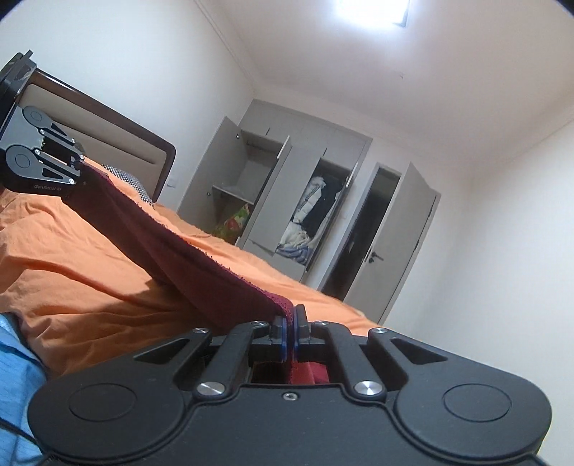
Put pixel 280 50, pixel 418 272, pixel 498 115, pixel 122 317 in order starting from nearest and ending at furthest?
pixel 122 317 < pixel 498 115 < pixel 280 50 < pixel 418 272

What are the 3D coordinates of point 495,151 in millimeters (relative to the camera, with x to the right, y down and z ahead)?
(2281, -1052, 2147)

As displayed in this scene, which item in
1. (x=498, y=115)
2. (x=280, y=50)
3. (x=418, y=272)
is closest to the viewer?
(x=498, y=115)

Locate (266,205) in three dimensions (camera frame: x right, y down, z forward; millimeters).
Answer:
(-283, -541, 3468)

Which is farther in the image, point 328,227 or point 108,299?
point 328,227

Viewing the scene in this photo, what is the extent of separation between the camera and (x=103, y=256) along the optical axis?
20.45 inches

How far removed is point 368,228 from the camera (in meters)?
3.462

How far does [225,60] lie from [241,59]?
0.282 meters

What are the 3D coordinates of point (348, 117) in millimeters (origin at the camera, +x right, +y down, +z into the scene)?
(832, -1779, 3315)

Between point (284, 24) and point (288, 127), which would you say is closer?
point (284, 24)

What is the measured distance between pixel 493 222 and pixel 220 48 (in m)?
3.529

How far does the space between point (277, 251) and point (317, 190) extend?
97.3cm

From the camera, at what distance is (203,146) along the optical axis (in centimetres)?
315.2

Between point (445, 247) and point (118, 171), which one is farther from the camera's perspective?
point (445, 247)

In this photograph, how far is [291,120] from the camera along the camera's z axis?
3.477m

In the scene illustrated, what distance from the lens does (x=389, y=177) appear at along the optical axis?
11.034 ft

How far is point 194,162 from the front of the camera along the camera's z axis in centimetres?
315.3

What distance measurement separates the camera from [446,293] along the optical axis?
8.376ft

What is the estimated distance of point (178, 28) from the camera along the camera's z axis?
70.18 inches

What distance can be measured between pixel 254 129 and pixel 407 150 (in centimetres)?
215.0

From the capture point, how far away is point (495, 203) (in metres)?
2.117

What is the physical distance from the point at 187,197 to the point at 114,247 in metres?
2.926

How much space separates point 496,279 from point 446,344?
2.467ft
